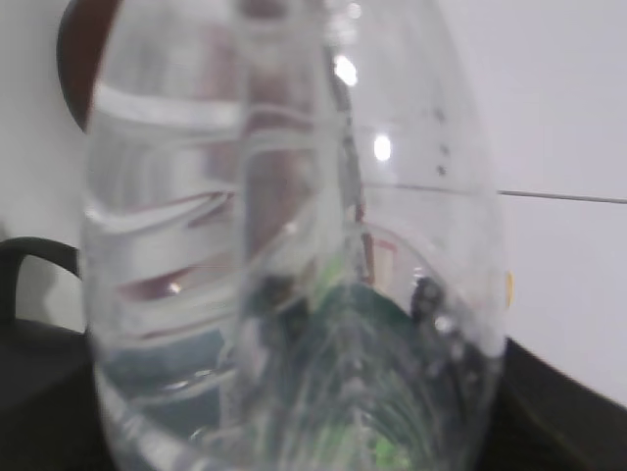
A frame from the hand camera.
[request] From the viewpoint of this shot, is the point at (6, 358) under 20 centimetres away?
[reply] Yep
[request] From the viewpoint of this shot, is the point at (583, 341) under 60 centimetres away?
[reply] Yep
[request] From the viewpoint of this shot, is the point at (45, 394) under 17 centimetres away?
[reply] Yep
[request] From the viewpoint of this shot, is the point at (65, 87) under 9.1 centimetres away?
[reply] Nope
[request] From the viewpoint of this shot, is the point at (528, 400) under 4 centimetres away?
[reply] Nope
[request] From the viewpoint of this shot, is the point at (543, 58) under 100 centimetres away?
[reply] Yep
